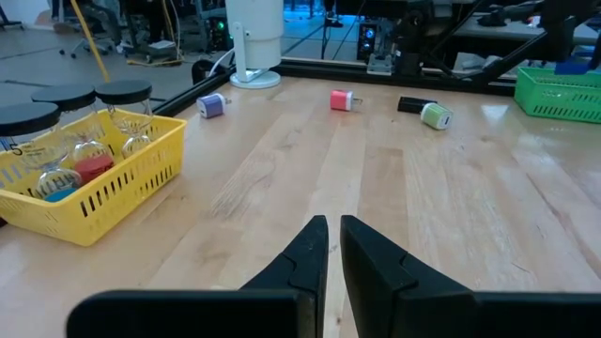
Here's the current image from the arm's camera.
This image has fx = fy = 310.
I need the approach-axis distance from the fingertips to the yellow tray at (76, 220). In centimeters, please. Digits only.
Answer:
10.2
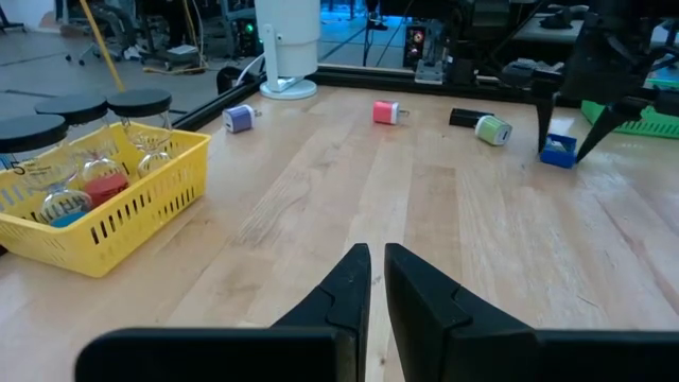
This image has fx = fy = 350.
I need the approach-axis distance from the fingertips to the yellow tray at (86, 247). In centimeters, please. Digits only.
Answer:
10.2
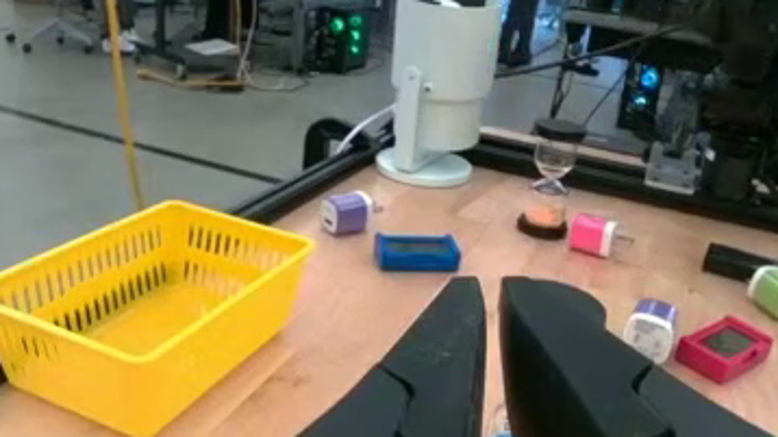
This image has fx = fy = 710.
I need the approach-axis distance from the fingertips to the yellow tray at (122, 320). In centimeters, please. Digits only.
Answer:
26.4
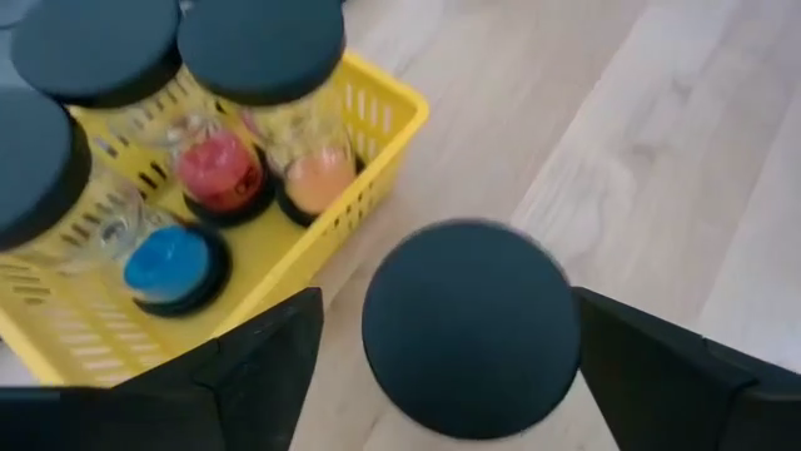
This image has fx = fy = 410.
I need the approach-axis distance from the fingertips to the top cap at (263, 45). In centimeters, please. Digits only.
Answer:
2.2
